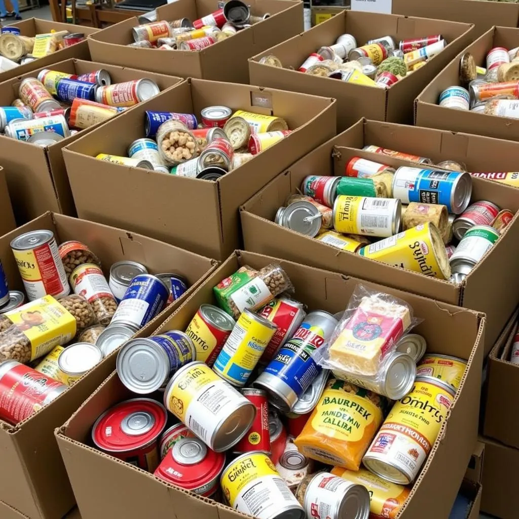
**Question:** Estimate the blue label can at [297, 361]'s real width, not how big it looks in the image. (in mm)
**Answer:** 61 millimeters

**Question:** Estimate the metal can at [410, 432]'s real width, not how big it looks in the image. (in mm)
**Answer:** 67 millimeters

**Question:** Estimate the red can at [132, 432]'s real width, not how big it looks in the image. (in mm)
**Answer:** 96 millimeters

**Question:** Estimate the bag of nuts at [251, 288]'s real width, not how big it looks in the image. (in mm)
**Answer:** 63 millimeters

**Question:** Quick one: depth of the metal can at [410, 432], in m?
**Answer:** 1.138 meters

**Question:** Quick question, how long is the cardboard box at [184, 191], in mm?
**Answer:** 454 millimeters

